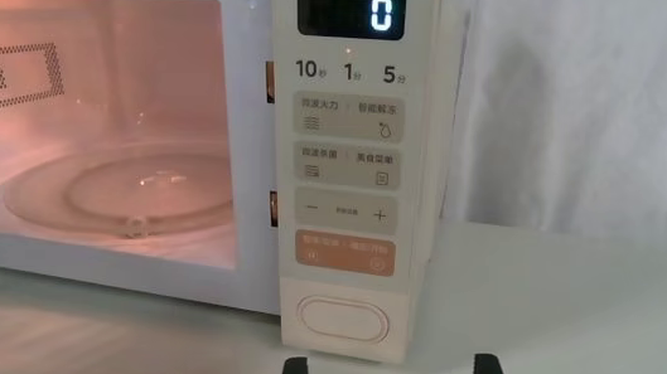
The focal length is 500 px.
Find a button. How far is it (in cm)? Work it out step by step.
Pixel: (341, 319)
Edge pixels: (297, 311), (389, 326)
Apparent size = sqrt((389 - 297)**2 + (326 - 311)**2) = 93 px
True size ~ 5.8 cm
Distance = focal length * true size / apparent size = 500 * 5.8 / 93 = 31.2 cm
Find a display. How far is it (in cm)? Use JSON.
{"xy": [352, 10], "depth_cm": 23.4}
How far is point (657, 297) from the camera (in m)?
0.423
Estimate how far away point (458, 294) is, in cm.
41.5
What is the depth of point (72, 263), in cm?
37.3
